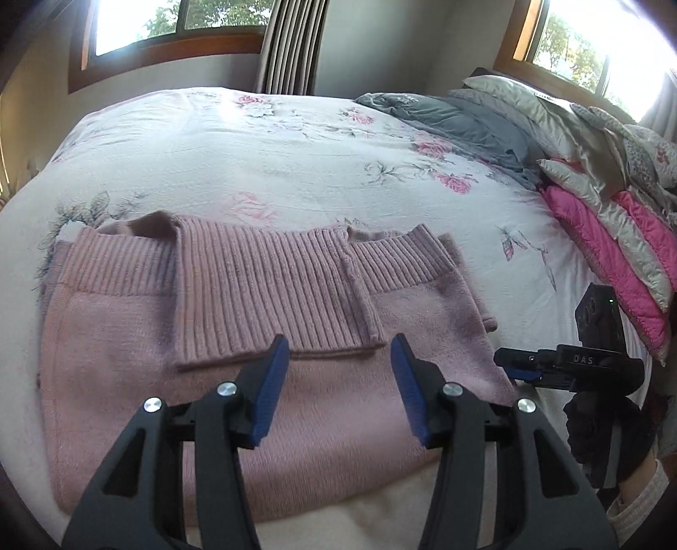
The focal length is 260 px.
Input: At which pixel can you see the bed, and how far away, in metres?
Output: column 262, row 143, 0.449 m
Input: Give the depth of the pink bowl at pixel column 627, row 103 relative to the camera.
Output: not in the image
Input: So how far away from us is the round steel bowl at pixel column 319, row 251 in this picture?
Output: not in the image
